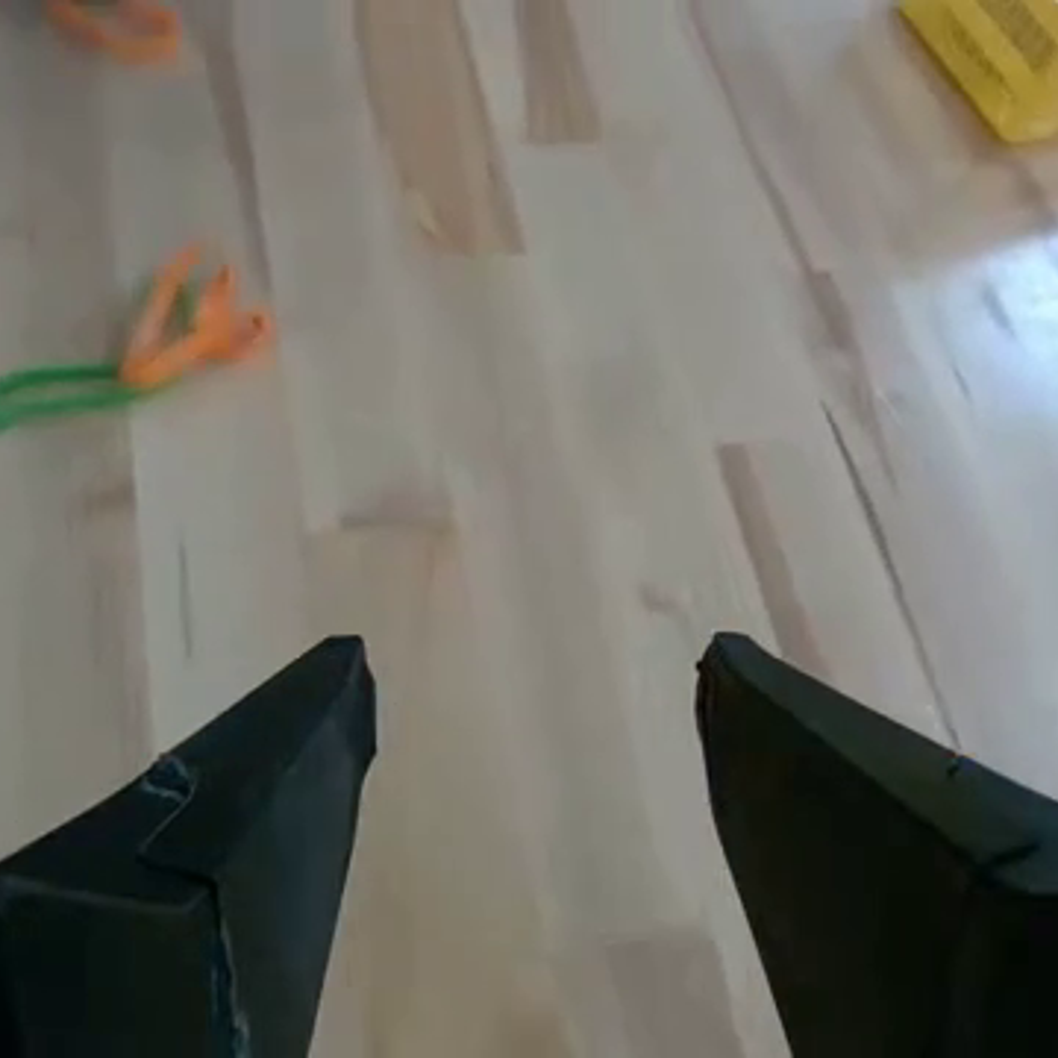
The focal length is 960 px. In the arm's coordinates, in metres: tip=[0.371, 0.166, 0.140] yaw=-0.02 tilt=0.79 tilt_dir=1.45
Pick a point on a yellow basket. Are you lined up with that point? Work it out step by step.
Yellow basket: at (1047, 83)
Spot straight below the gripper: (446, 836)
Offset right in the picture ≈ 0.219 m
Offset up in the picture ≈ 0.266 m
Picture right, in the arm's axes = (cos(yaw), sin(yaw)) = (cos(-0.02), sin(-0.02)) = (1.000, -0.020)
Picture up, in the arm's axes = (-sin(yaw), cos(yaw)) = (0.020, 1.000)
Move = offset right · picture right + offset up · picture up = 0.219 · (1.000, -0.020) + 0.266 · (0.020, 1.000) = (0.224, 0.262) m
Goal = tip + move = (0.371, 0.166) + (0.224, 0.262) = (0.595, 0.428) m
Distance to move = √(0.224² + 0.262²) = 0.345 m
Lined up (within 0.02 m)? 0.345 ≥ 0.02, so no
